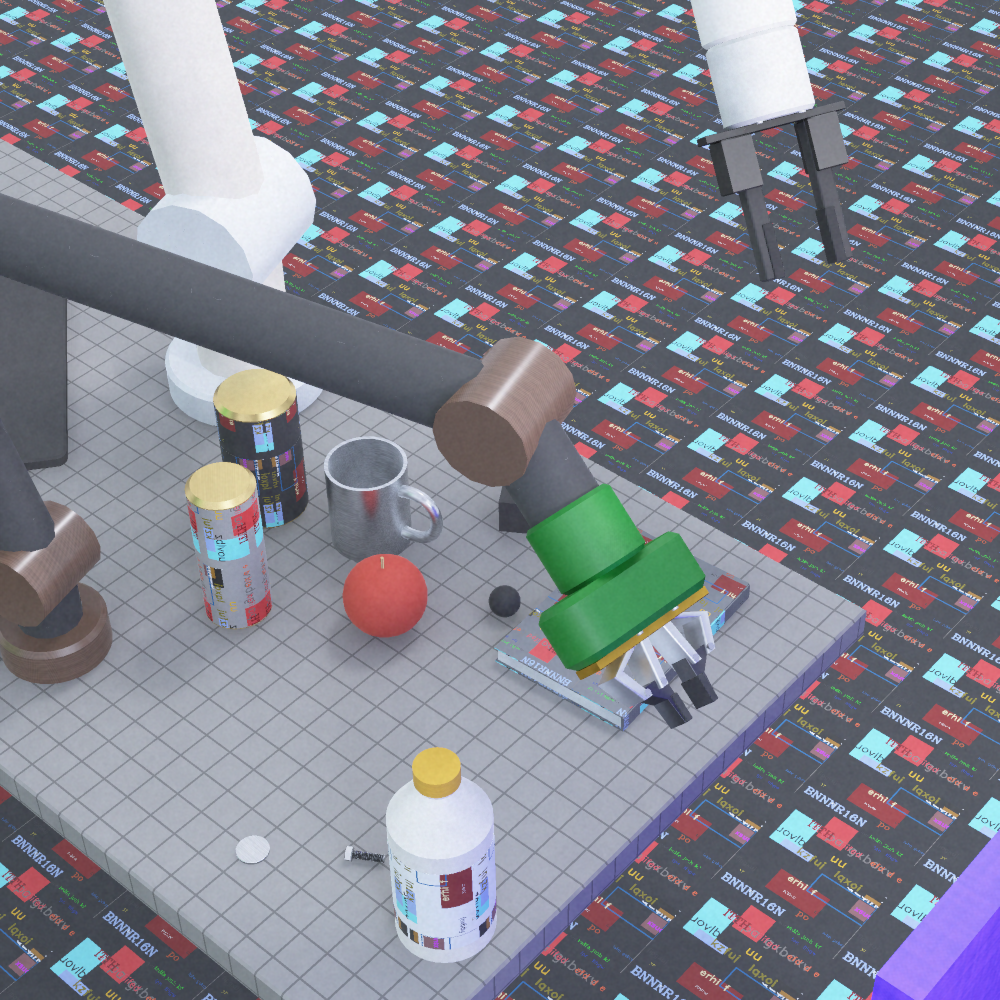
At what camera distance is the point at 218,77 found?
1494 mm

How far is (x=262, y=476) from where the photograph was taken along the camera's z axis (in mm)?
1527

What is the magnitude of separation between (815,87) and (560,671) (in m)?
2.116

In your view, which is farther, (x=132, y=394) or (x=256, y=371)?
(x=132, y=394)

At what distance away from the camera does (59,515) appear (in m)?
1.407

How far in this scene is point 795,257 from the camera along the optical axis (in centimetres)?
292.2

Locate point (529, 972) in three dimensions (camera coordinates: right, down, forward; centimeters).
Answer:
(3.1, 49.2, 197.7)

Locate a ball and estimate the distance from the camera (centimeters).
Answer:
(504,601), 147.2 centimeters

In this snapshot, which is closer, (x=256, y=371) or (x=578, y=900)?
(x=578, y=900)

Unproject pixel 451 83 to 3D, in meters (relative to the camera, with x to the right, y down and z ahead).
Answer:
(-0.085, -0.730, 3.332)

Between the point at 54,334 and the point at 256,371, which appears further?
the point at 54,334

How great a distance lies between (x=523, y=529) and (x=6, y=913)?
0.846 meters

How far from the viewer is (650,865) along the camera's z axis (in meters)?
2.075

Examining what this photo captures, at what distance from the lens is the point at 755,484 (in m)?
2.535

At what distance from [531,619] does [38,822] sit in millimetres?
903

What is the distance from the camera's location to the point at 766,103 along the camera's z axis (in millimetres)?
1363

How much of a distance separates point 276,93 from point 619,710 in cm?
216.2

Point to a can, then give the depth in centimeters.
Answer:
(229, 544), 141.9 centimeters

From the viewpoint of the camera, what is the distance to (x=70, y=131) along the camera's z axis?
323.6 centimetres
